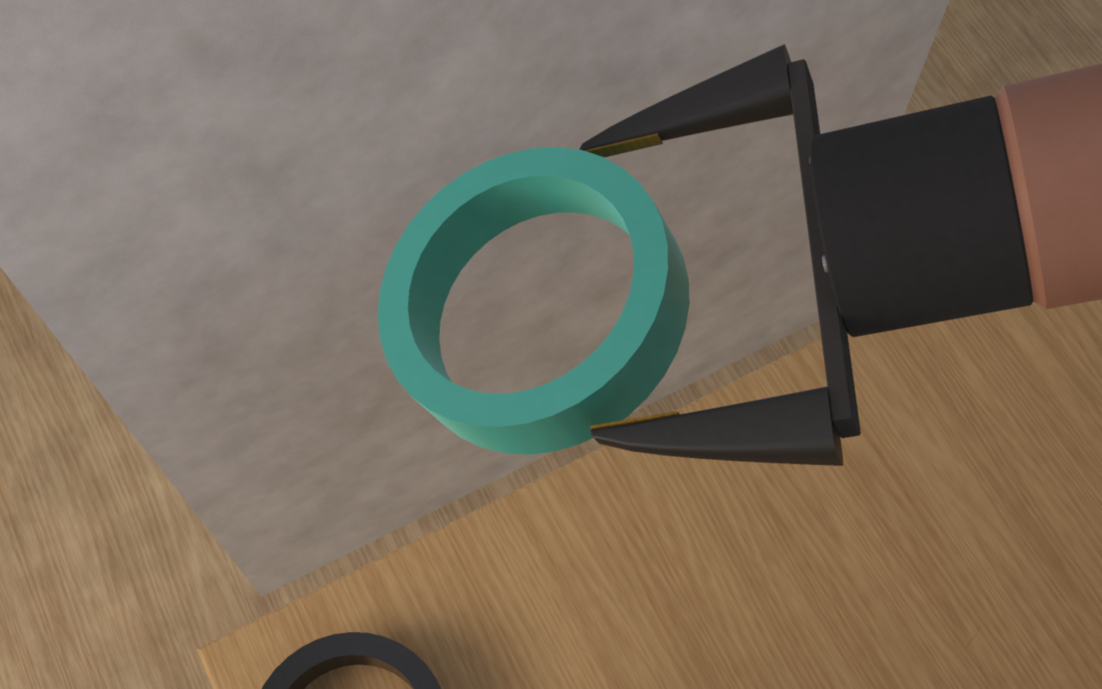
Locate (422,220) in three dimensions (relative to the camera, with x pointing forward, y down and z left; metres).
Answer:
(0.456, -0.041, 0.042)

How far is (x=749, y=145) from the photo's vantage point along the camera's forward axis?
42.09 inches

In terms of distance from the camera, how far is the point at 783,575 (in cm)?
73.3

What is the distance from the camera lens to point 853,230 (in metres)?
0.38

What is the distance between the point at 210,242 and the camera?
0.82m

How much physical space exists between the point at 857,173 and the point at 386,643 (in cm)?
40.6

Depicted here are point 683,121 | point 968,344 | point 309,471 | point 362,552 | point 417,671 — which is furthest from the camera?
point 362,552

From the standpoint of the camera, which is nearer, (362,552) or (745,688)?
(745,688)

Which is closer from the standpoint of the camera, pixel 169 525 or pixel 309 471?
pixel 309 471

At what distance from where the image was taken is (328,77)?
74.7cm

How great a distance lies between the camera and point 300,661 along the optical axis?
2.272 ft

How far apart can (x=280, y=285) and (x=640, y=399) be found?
1.728 feet

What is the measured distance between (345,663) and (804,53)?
54.5 cm

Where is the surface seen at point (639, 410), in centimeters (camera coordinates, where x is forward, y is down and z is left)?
(148.1, 7.1, -9.4)

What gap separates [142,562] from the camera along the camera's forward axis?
1.42 m

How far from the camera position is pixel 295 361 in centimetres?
100.6

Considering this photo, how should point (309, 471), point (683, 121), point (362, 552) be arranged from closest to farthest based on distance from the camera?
point (683, 121), point (309, 471), point (362, 552)

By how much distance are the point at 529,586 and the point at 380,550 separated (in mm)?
711

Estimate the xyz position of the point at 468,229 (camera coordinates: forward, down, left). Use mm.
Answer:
(463, -38, 27)

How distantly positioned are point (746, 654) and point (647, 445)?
34.8 cm

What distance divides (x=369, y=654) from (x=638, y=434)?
1.106 ft

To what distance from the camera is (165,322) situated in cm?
87.6
